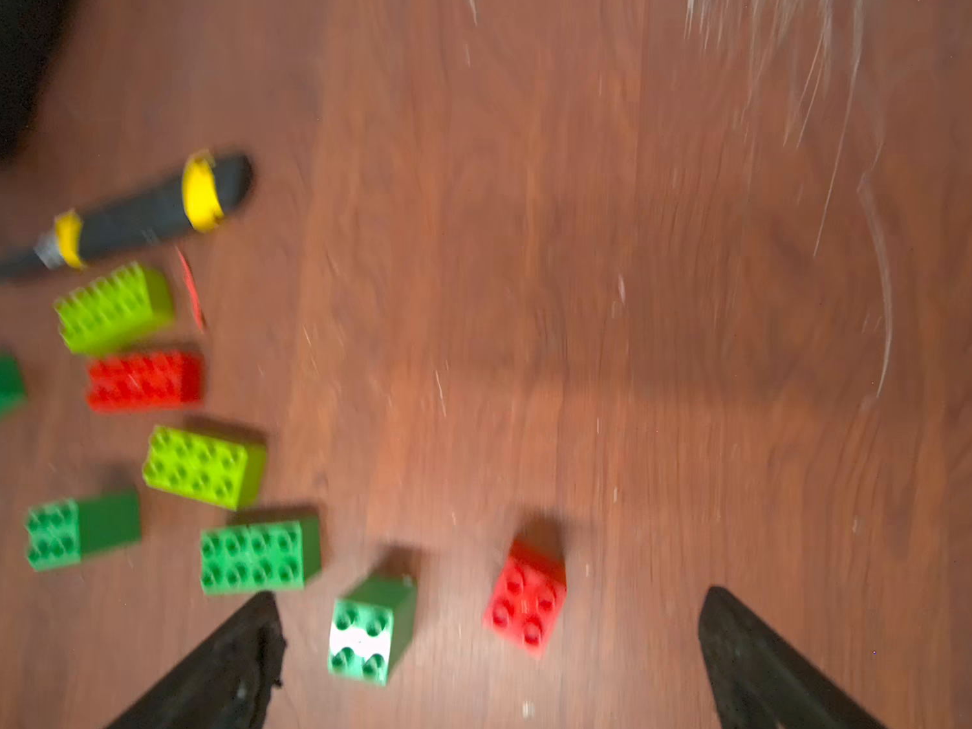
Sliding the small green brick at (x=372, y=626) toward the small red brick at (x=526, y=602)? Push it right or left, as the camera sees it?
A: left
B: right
B
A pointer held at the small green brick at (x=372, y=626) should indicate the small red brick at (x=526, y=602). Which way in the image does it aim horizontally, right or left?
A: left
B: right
B
